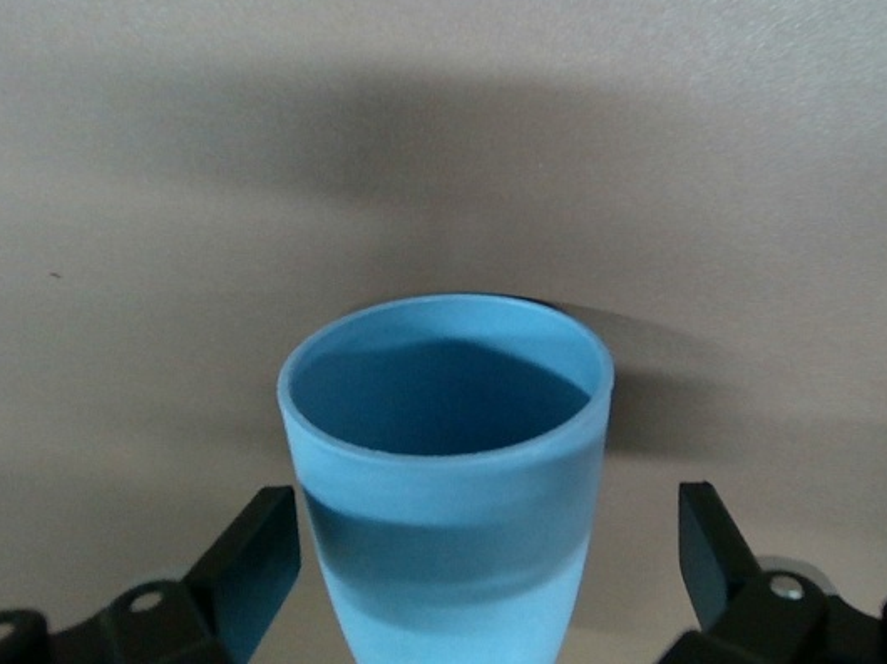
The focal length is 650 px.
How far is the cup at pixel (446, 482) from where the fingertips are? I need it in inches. Estimated at 1.5 inches.
